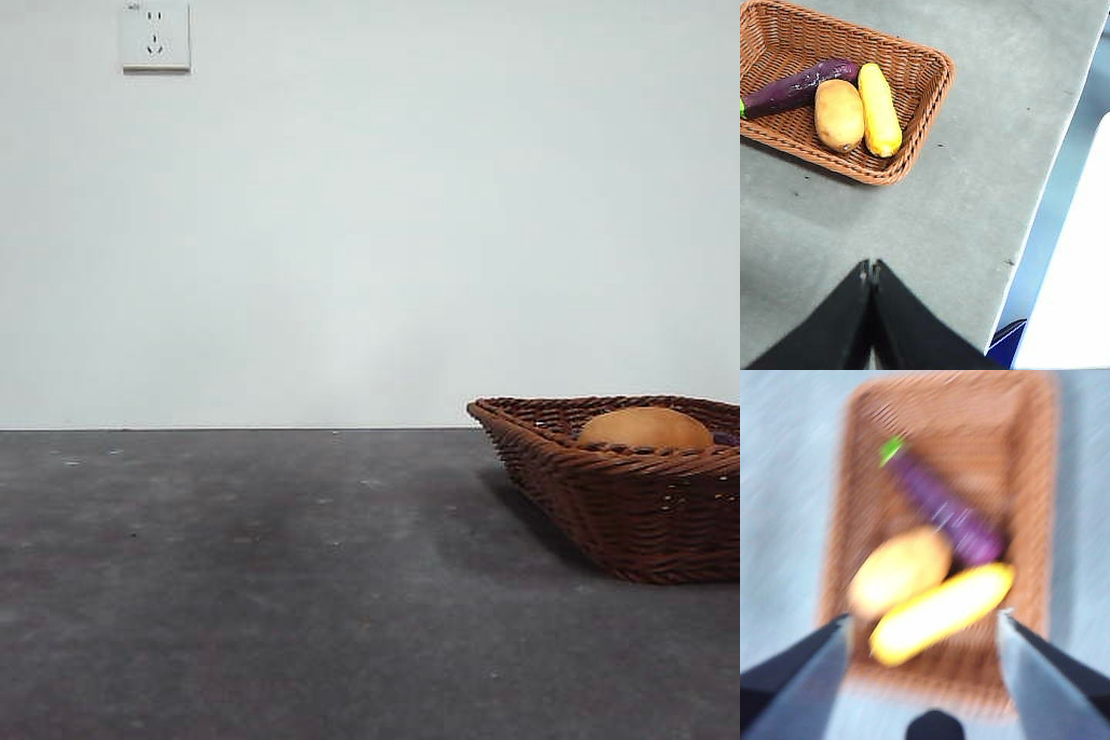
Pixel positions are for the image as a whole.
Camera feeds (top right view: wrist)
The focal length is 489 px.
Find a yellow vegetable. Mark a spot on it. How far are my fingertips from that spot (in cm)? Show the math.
Where the fingertips would meet: pixel (870, 275), depth ≈ 13.3 cm
Yellow vegetable: pixel (880, 108), depth ≈ 55.9 cm
Forward = object depth − fingertip depth = 55.9 − 13.3 = 42.6 cm
Right of the fingertips ≈ 1.1 cm
Down from the fingertips ≈ -10.5 cm
Total distance = √(forward² + right² + down²) = √(42.6² + 1.1² + (-10.5)²) = 43.9 cm
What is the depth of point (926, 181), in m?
0.570
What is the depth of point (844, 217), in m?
0.550
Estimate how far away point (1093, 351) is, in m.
0.466
